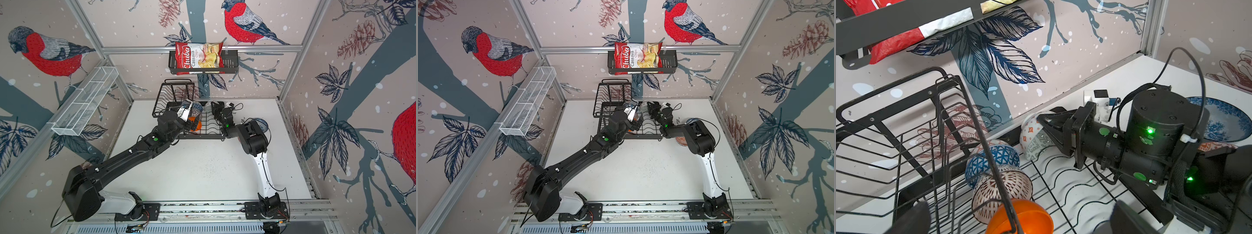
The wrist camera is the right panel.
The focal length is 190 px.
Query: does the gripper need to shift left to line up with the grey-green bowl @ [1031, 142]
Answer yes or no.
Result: no
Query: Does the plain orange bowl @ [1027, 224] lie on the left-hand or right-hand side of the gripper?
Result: right
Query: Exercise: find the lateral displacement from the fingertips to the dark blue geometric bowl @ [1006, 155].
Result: left: 2.1cm
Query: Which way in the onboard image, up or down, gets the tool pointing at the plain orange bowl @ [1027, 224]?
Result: down
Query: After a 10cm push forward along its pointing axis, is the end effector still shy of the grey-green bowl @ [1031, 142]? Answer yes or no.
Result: yes
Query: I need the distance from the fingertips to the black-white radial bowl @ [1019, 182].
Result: 25.3cm
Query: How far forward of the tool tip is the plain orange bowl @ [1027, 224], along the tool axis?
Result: 12.4cm
